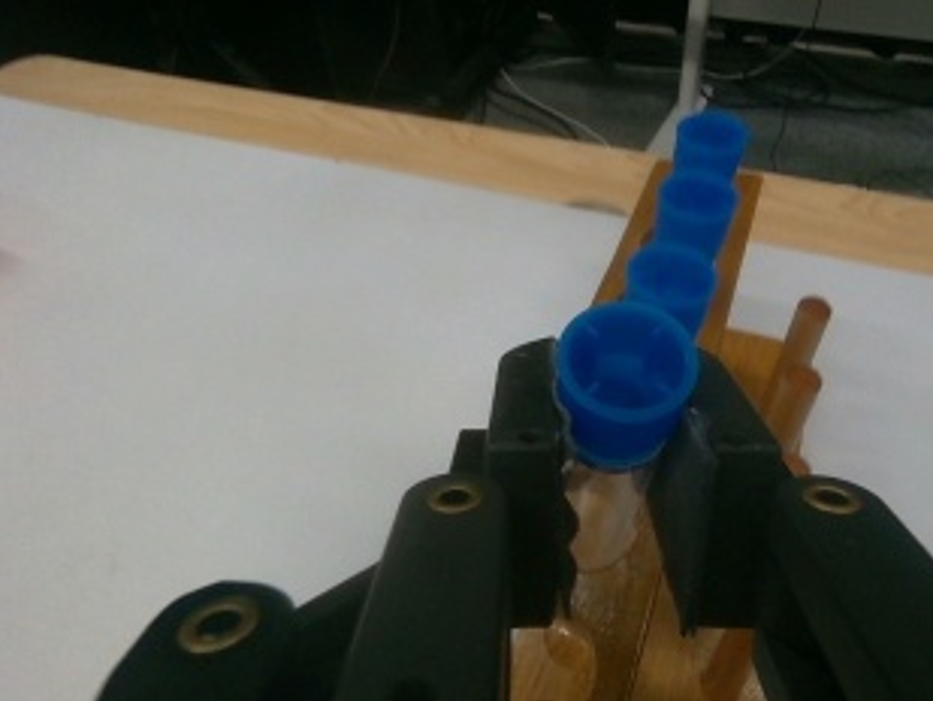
**Question:** Can you tell how far the blue cap located at (626, 348) is from the camera? (Unit: metres)
**Answer:** 0.090 m

**Question:** What gripper opening do I need for the blue cap located at (626, 348)? (Unit: metres)
**Answer:** 0.017 m

